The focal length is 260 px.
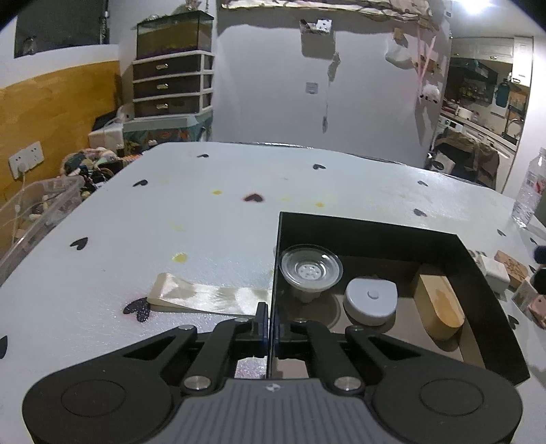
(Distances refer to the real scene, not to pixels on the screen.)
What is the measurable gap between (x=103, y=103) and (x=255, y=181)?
3.668 ft

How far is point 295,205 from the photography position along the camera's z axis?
1.229 ft

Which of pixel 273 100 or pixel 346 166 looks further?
pixel 273 100

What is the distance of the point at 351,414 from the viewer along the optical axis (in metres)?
0.047

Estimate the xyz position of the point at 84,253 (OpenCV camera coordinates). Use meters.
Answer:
(-0.236, 0.006, 0.257)

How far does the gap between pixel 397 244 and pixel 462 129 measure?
2.800 meters

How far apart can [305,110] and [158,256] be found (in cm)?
107.1

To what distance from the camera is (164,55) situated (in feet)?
2.438

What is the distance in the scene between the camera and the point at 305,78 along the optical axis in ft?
3.167

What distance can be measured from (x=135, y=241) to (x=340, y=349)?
0.287 metres

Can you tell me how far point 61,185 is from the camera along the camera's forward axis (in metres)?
0.445

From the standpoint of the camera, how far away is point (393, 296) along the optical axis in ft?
0.723

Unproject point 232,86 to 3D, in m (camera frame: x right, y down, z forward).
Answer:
(-0.188, -0.768, 1.020)

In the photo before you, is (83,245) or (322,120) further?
(322,120)

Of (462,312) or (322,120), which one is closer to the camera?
(462,312)

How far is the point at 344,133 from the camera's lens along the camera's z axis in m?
1.104

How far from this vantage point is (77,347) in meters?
0.165
